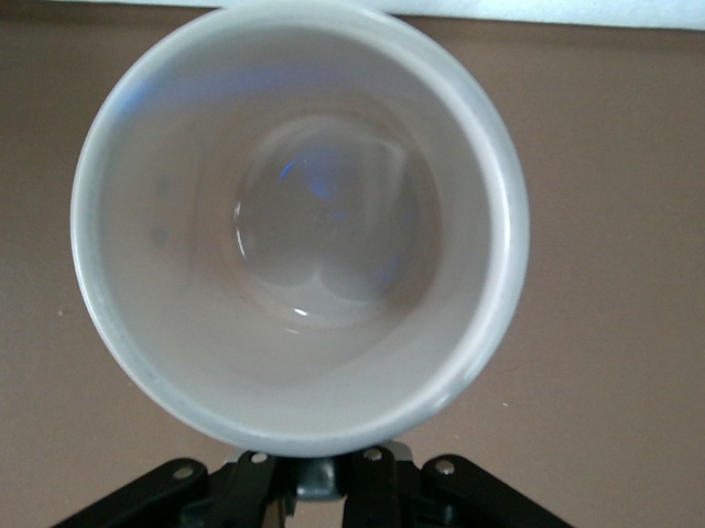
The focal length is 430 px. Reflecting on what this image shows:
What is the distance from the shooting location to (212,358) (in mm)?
112

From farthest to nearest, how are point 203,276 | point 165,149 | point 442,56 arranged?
1. point 203,276
2. point 165,149
3. point 442,56

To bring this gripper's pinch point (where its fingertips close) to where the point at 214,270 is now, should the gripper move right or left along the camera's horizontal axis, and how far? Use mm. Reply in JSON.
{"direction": "left", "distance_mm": 41}

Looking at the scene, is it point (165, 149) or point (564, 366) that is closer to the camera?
point (165, 149)

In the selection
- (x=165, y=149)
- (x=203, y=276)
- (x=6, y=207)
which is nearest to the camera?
(x=165, y=149)

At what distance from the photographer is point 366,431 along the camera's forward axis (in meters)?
0.09

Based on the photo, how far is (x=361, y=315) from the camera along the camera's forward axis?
0.18 meters

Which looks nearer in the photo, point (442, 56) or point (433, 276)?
point (442, 56)

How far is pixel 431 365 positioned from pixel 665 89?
0.16m

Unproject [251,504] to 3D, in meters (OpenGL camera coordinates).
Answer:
(-0.022, -0.051, -0.090)

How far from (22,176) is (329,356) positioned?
0.479ft

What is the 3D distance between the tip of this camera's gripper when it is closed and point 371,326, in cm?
4.0

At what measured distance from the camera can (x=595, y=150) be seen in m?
0.17

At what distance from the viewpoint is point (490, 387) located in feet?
0.60

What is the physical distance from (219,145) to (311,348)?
0.251 ft

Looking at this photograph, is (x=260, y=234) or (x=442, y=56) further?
(x=260, y=234)

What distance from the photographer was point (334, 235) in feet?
0.57

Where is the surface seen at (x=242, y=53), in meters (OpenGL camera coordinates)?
(-0.025, 0.047, -0.094)

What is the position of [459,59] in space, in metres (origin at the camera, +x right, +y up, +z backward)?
(0.041, 0.081, -0.166)

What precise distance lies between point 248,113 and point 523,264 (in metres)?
0.10

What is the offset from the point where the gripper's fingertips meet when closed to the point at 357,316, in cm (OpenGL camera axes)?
(1.2, 3.9, -1.2)

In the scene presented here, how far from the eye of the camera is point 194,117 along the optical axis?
10.9cm

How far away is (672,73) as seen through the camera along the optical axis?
167mm

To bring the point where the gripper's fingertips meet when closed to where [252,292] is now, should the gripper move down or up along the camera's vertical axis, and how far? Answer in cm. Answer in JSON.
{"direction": "up", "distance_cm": 4.9}

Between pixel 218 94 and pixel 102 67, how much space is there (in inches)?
3.64

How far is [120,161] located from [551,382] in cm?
18.0

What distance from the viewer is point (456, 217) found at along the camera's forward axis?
12.5 cm
